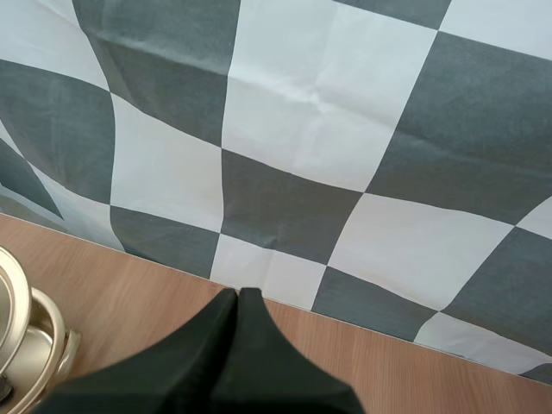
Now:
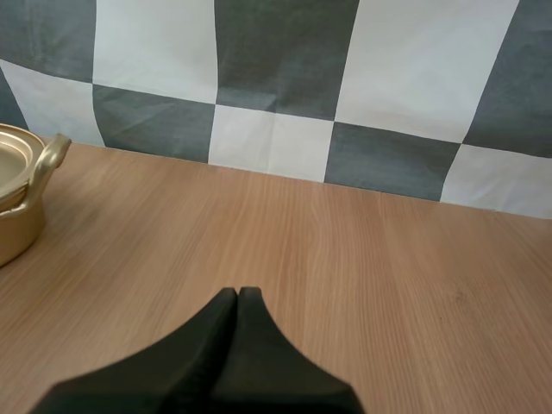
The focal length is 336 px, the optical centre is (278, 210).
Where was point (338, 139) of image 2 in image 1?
[329, 279]
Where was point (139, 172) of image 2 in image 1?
[148, 293]
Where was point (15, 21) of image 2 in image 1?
[43, 148]
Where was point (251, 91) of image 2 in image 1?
[253, 231]
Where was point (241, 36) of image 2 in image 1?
[246, 198]
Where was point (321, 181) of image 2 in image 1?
[308, 309]
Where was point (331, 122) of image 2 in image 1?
[324, 266]
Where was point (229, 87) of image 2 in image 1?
[233, 222]
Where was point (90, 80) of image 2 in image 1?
[107, 202]
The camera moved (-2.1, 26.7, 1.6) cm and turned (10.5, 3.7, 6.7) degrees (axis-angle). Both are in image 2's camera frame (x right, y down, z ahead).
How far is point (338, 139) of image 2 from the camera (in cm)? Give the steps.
Match in image 1: (329, 279)
Lens distortion: small
Without the rotation = (329, 279) rotated by (-10.5, -3.7, -6.7) degrees = (321, 340)
Parallax in y = 340 - 139 = 201 px
Pixels from centre = 340 - 210 = 130 px
Depth = (focal length × move down - pixels from centre × move ahead) / parallax = (336 × 26.7 - 130 × 1.6) / 201 = (8971.2 - 208) / 201 = 8763.2 / 201 = 43.6 cm
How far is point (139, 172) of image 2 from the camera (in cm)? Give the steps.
Match in image 1: (148, 293)
Lens distortion: small
Without the rotation = (148, 293) rotated by (-10.5, -3.7, -6.7) degrees = (128, 384)
Parallax in y = 384 - 172 = 212 px
Pixels from centre = 384 - 210 = 174 px
Depth = (focal length × move down - pixels from centre × move ahead) / parallax = (336 × 26.7 - 174 × 1.6) / 212 = (8971.2 - 278.4) / 212 = 8692.8 / 212 = 41.0 cm
